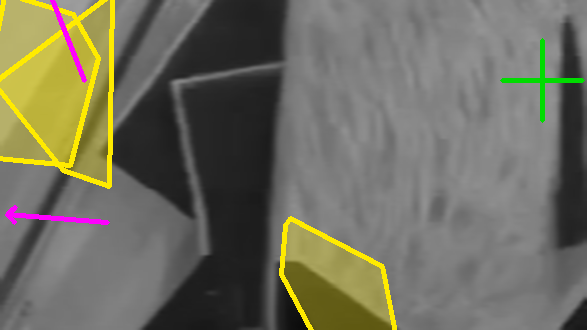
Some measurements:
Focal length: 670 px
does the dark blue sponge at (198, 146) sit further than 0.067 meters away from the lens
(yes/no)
Yes.
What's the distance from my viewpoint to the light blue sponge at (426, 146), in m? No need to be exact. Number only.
0.15
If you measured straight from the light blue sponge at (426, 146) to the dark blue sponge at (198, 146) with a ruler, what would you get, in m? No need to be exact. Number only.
0.05
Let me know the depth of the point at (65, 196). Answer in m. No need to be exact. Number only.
0.19
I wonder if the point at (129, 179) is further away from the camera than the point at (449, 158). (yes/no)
Yes.
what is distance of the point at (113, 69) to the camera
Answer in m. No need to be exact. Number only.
0.18
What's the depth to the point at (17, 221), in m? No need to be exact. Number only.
0.19
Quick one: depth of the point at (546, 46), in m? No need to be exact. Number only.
0.16
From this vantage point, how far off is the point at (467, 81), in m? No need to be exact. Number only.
0.15
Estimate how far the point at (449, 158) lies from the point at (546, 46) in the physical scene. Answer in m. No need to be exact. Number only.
0.03
